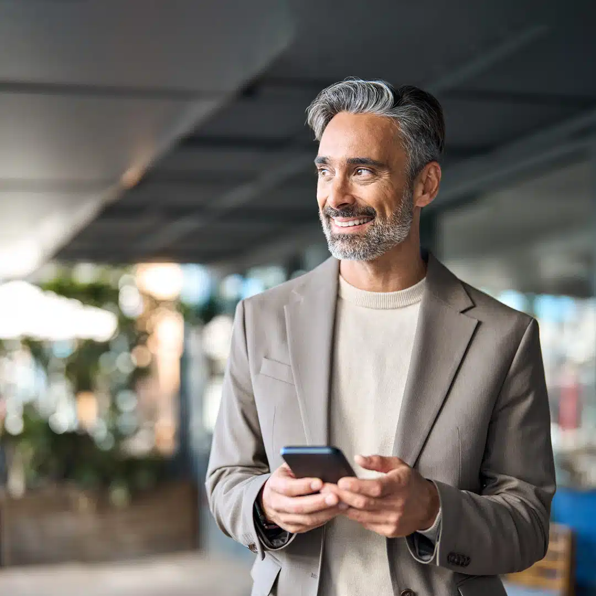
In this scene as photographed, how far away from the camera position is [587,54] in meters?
3.22

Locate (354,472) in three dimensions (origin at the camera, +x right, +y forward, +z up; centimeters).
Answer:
(9, 144, -27)

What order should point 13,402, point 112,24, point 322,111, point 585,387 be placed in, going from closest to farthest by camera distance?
point 322,111
point 112,24
point 585,387
point 13,402

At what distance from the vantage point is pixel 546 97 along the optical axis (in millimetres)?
3824

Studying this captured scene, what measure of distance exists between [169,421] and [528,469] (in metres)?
8.94

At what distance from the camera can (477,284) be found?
5219 millimetres

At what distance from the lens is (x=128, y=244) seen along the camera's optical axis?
25.8 ft

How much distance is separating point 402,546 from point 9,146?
3.32 meters

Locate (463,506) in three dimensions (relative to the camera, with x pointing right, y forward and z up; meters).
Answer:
(0.27, 1.52, -0.35)

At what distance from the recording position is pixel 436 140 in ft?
5.86

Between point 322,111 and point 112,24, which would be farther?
point 112,24

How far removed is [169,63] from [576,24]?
1358mm

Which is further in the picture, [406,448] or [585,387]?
[585,387]

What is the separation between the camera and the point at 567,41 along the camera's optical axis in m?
3.10

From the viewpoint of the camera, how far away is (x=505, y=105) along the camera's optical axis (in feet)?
12.9

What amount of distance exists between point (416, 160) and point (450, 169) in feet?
12.0

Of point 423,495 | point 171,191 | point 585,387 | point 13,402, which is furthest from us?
point 13,402

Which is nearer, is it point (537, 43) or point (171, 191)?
point (537, 43)

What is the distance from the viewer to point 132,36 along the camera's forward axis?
9.42ft

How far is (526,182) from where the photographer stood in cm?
485

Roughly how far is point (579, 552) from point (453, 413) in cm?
335

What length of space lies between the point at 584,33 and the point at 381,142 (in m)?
1.67

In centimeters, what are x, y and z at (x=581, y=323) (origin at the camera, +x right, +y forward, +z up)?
(136, 441, -12)
